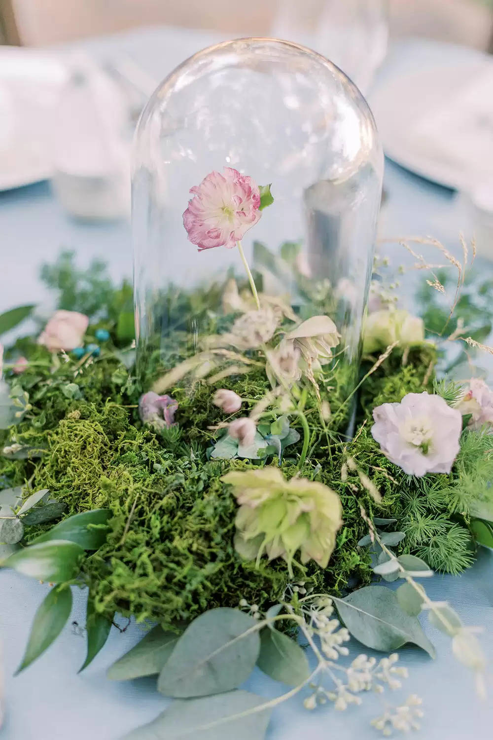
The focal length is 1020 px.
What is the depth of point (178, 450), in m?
0.600
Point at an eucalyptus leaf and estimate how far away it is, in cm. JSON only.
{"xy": [211, 655], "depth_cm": 49.9}
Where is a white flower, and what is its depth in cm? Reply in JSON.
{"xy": [418, 433], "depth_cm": 55.9}
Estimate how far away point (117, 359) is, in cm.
69.8
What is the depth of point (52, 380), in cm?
67.1
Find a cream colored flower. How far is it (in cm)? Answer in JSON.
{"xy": [284, 516], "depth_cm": 50.8}
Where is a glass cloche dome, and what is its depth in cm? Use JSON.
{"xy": [253, 225], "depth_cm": 59.7}
